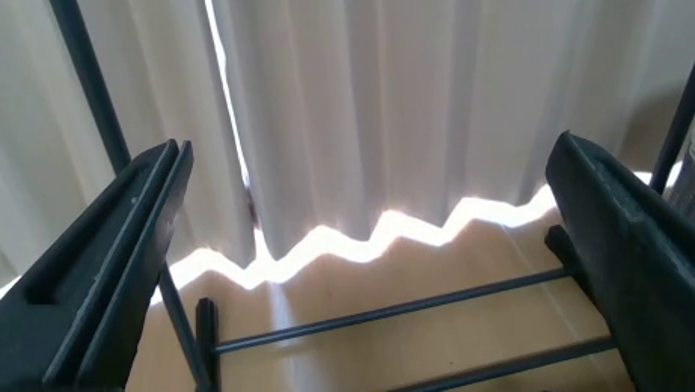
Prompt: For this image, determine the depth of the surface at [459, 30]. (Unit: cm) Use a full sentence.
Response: In camera coordinates, the surface at [459, 30] has a depth of 89.2 cm.

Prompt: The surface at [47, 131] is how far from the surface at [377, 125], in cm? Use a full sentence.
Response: The real-world distance between the surface at [377, 125] and the surface at [47, 131] is approximately 61.8 cm.

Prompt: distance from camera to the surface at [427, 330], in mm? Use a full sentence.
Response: Relative to the camera, the surface at [427, 330] sits at a depth of 984 mm.

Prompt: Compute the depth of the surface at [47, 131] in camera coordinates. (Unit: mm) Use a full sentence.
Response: From the lens, the surface at [47, 131] is about 881 mm away.

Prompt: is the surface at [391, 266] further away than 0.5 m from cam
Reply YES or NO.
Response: YES.

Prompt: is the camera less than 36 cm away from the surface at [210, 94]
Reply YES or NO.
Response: NO.

